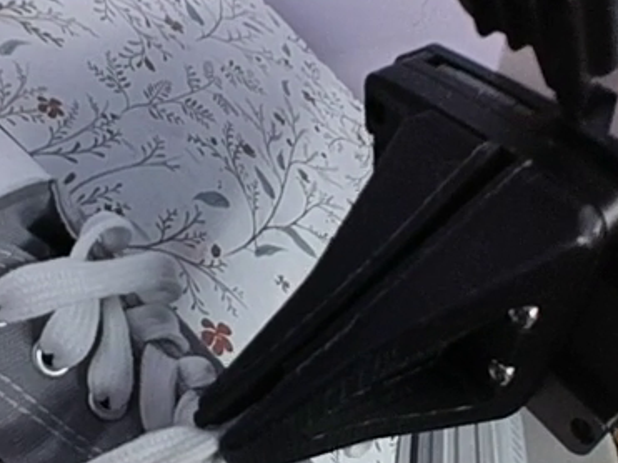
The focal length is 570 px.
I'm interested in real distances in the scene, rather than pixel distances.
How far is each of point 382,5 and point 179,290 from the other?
1.901 ft

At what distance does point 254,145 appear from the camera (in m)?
0.357

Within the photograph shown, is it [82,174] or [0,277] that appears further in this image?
[82,174]

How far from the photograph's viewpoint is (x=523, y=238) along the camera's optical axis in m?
0.098

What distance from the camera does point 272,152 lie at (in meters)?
0.373

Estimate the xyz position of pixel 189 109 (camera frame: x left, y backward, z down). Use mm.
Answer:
(69, -320, -72)

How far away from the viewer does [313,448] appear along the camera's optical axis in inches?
4.32

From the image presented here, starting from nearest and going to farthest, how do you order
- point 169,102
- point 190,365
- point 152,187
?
point 190,365
point 152,187
point 169,102

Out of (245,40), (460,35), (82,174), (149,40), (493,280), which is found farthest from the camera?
(460,35)

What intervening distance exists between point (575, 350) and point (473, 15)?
0.080 metres

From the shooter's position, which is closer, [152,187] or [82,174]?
[82,174]

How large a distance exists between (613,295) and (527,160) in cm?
3.6

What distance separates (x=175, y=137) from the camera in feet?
0.952

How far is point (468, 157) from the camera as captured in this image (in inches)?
4.35

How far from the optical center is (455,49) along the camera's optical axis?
64.4 centimetres

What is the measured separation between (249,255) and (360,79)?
450 millimetres

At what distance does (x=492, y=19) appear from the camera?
9.0cm

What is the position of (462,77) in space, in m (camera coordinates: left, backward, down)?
(-0.038, -0.133, -0.037)

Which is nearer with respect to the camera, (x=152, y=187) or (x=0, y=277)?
(x=0, y=277)

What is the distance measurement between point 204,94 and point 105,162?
0.425 ft

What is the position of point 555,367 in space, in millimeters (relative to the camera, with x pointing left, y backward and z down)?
(-60, -127, 32)

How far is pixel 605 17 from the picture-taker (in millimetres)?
72

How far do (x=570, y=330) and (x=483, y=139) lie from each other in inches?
1.91
